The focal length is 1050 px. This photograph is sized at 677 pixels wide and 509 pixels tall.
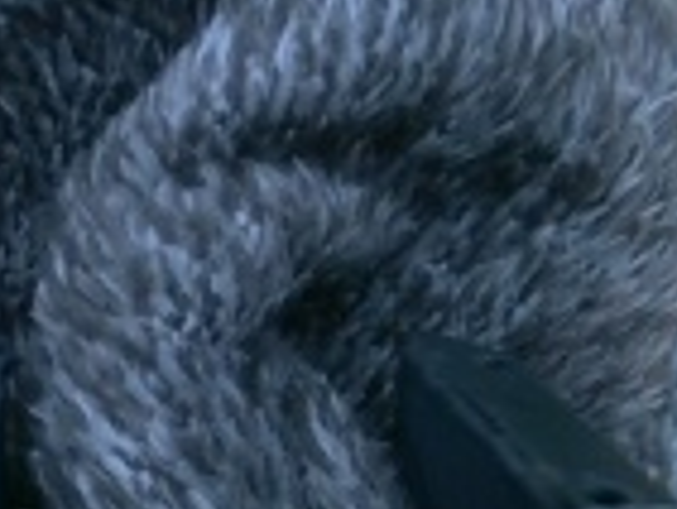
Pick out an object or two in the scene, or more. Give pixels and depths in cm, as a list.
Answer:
- grey furry cloth [228,247]: 8.9 cm

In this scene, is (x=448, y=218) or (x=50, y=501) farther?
(x=448, y=218)

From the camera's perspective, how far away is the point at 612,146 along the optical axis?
105 mm

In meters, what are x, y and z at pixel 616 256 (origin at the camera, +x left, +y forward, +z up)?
(-0.025, 0.107, -0.001)

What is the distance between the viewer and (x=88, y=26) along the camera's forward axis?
100 mm

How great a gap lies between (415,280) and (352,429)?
0.053 feet

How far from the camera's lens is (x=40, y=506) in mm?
83

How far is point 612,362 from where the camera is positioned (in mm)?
109

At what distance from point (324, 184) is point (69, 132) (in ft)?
0.086

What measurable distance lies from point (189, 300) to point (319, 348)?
0.052ft

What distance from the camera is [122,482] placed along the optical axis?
0.081 m

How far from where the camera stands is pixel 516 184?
0.337 ft

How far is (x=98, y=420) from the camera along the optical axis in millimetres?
83

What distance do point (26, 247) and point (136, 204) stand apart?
1.9cm

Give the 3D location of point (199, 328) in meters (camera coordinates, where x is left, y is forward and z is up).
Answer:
(0.012, 0.087, -0.006)

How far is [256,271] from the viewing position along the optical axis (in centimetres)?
9.0
